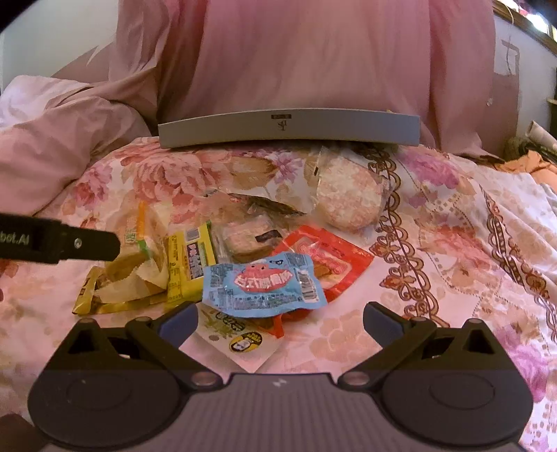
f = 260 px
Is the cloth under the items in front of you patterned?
Yes, it is patterned.
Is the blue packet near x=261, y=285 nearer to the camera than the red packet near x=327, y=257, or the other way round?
the blue packet
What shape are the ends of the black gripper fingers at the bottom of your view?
Rounded
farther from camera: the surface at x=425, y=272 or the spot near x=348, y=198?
the spot near x=348, y=198
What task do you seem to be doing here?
I seem to be picking up wrapped packets from a table, perhaps to put them in the grey tray.
